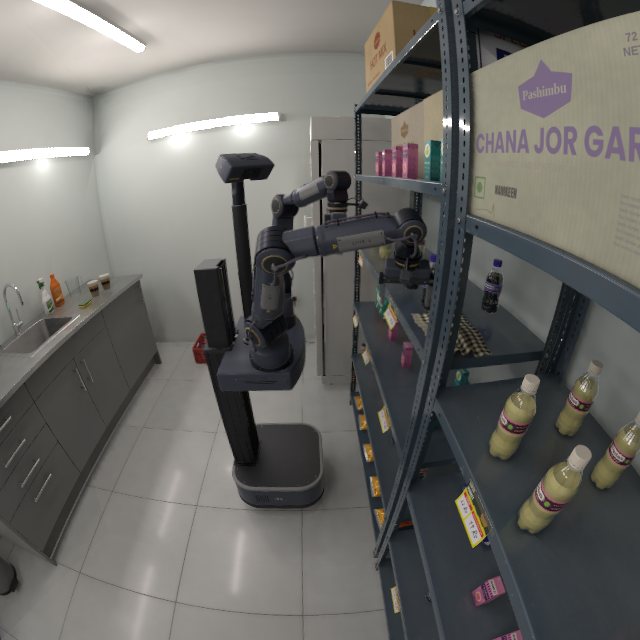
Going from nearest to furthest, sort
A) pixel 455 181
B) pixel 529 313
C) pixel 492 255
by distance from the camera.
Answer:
pixel 455 181 < pixel 529 313 < pixel 492 255

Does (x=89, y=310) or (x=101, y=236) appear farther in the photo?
(x=101, y=236)

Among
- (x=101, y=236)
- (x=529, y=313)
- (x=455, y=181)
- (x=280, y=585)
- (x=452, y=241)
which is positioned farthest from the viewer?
(x=101, y=236)

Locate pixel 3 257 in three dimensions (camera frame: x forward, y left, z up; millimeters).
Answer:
(1292, 2109, 416)

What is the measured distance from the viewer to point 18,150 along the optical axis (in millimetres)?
1198

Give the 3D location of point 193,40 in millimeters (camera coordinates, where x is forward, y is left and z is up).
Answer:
(1440, 884, 1953)

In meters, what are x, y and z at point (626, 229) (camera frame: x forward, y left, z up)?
(0.164, -0.257, 0.076)

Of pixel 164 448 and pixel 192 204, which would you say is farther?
pixel 192 204

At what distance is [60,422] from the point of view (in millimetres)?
1299

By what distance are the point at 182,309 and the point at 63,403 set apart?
171.0cm

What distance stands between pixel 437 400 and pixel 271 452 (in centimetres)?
120.4

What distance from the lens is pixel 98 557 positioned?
103.9 centimetres

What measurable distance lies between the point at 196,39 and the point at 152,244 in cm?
187.1

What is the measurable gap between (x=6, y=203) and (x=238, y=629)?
9.198ft

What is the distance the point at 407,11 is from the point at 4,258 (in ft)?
8.39

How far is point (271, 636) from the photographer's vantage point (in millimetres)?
843

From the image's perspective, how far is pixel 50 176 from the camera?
1.65 metres

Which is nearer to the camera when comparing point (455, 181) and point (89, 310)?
point (455, 181)

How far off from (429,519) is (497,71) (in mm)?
983

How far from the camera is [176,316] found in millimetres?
2985

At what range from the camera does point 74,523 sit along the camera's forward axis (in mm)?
1180

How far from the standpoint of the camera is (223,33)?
142.6 centimetres

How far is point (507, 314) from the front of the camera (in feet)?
2.86
